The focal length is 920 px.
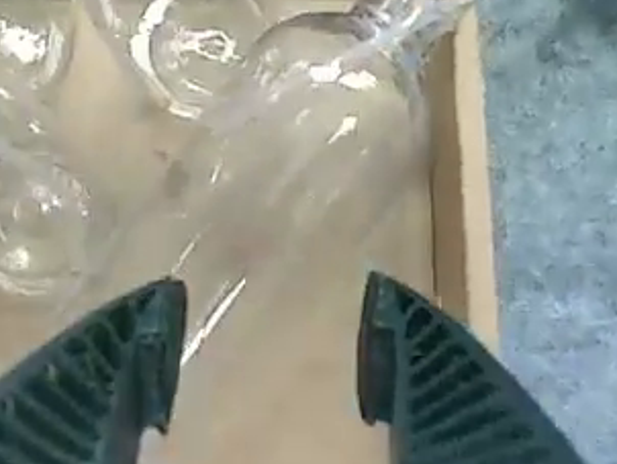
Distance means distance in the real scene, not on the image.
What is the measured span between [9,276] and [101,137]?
40mm

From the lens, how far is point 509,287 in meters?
0.214

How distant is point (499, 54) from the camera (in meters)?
0.226

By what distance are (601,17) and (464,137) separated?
7.3 centimetres

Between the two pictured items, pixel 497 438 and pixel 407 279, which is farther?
pixel 407 279

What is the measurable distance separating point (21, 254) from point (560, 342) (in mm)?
127

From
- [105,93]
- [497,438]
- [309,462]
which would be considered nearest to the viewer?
[497,438]

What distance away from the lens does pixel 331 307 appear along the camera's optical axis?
8.45 inches

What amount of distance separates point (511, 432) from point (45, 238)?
150mm

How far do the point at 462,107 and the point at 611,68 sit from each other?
0.063 m

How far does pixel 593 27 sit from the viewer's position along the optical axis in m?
0.226

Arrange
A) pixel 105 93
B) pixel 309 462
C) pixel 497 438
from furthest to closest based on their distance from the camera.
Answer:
pixel 105 93 → pixel 309 462 → pixel 497 438

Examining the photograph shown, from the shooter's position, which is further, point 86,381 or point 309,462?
point 309,462

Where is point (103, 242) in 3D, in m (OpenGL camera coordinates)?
(-0.050, -0.002, -0.221)

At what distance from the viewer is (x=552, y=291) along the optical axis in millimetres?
214

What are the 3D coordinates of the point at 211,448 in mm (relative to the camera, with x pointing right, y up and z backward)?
(-22, -48, -209)

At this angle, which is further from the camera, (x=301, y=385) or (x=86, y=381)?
(x=301, y=385)

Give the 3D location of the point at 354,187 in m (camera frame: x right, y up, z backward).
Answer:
(0.011, 0.011, -0.217)

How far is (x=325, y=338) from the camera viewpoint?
0.700 ft

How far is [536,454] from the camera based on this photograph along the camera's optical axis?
0.316 feet

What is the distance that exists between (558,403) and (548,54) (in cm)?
8.2

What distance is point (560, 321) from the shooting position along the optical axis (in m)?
0.212

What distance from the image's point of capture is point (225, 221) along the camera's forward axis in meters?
0.220
